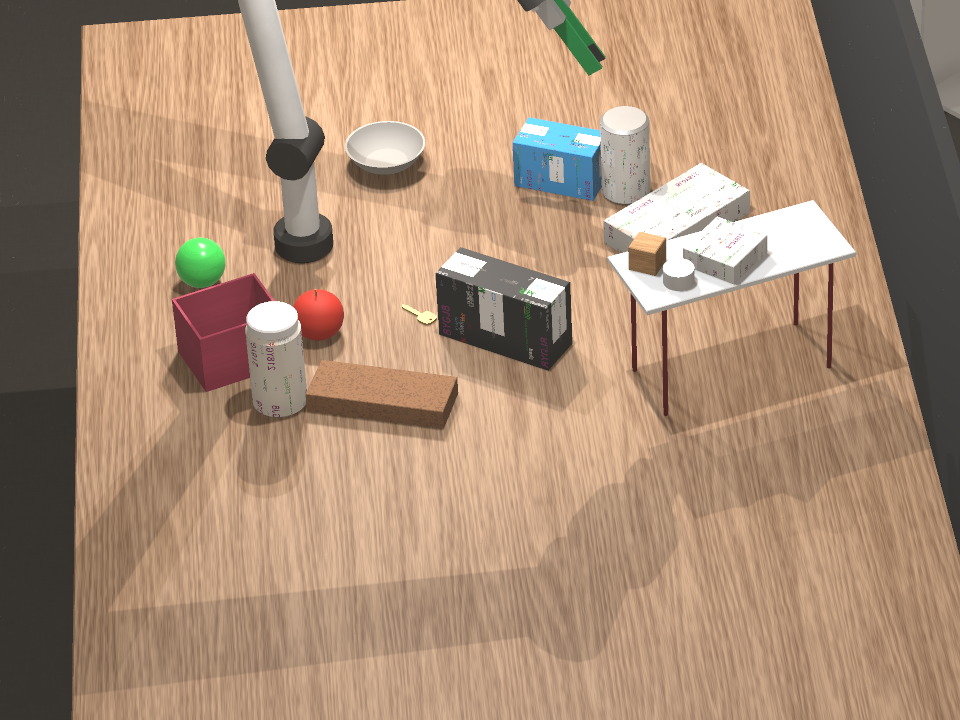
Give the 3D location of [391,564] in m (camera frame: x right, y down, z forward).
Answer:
(-0.107, 0.247, 4.473)

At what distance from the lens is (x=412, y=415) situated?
466.8cm

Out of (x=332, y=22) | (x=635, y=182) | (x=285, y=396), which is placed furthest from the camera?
(x=332, y=22)

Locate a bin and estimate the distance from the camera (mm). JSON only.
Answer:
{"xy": [217, 329], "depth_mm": 4821}

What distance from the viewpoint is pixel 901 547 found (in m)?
4.457

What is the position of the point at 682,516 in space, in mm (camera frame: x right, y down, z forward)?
(247, 191, 4519)

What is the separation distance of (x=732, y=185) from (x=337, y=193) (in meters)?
0.542

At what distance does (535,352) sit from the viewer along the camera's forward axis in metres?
4.744

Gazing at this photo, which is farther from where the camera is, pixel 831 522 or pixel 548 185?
pixel 548 185

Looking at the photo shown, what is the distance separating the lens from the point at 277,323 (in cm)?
462.4

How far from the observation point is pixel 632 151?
4968 millimetres

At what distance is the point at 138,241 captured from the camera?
500.9cm

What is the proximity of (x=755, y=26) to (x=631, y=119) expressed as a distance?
18.02 inches

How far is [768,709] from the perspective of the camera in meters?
4.249

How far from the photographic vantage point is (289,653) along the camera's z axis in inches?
171.56

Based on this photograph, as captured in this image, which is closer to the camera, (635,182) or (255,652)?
(255,652)

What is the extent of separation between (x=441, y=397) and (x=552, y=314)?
0.179m

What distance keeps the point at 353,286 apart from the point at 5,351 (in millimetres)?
1083
